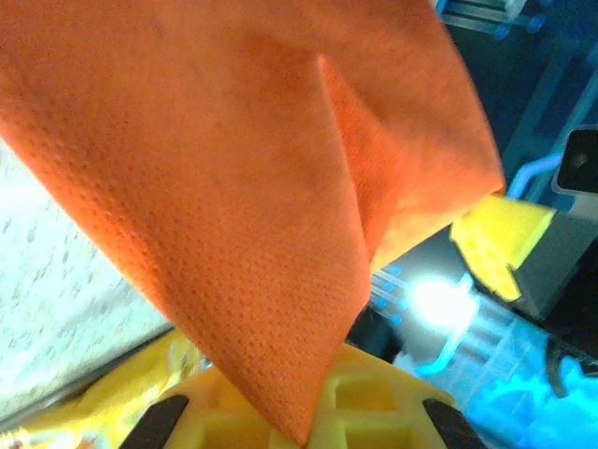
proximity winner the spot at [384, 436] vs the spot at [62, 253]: spot at [384, 436]
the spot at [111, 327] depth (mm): 230
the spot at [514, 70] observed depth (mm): 549
